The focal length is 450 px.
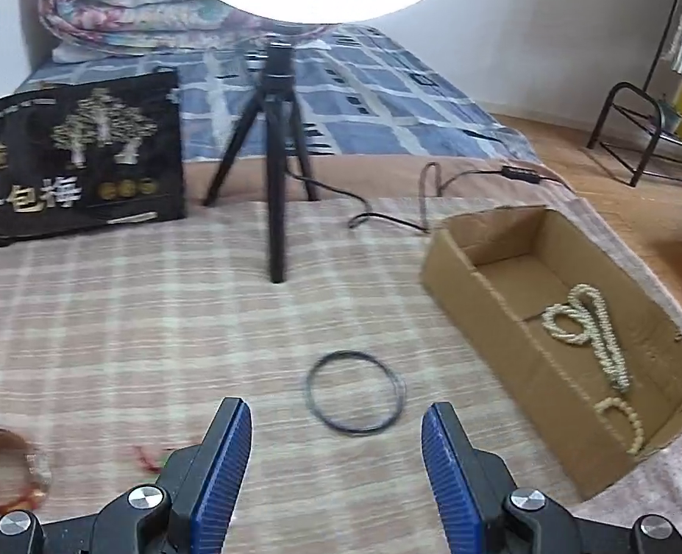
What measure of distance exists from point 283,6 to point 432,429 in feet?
1.030

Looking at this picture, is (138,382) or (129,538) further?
(138,382)

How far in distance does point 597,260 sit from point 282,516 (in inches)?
14.63

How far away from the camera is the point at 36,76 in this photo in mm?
780

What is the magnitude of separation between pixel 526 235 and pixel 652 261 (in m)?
1.072

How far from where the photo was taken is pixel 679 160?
203.4 centimetres

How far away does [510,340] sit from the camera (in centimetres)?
31.2

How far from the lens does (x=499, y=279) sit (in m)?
0.430

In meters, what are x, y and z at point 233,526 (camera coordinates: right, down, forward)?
(-0.062, 0.144, 0.229)

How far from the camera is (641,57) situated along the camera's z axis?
1736 millimetres

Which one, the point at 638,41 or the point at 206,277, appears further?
the point at 638,41

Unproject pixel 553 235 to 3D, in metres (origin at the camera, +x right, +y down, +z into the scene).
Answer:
(0.226, -0.046, 0.444)

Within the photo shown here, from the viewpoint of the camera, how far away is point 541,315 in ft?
1.316

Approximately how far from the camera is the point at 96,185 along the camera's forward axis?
0.373m

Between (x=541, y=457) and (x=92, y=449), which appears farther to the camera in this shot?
(x=541, y=457)

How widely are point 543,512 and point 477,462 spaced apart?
0.020 metres

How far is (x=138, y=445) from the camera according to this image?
0.255 meters
